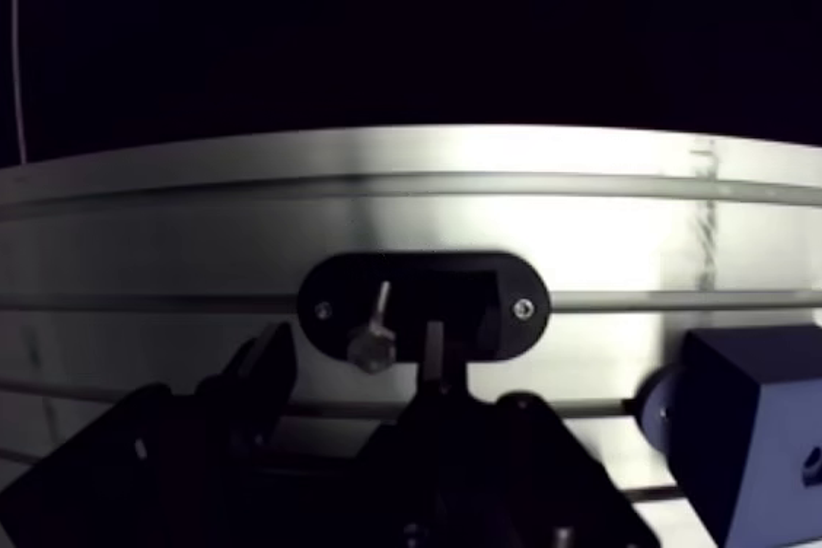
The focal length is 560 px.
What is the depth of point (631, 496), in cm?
26.0
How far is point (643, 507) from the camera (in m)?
0.259
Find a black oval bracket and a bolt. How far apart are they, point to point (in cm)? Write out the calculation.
Black oval bracket: pixel (477, 292), depth ≈ 21.7 cm
Bolt: pixel (525, 305), depth ≈ 22.5 cm
Offset across the image ≈ 2.0 cm
Depth offset = 22.5 - 21.7 = 0.8 cm
Total distance = √(offset across the image² + depth offset²) = √(2.0² + 0.8²) = 2.2 cm
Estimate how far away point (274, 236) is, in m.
0.229
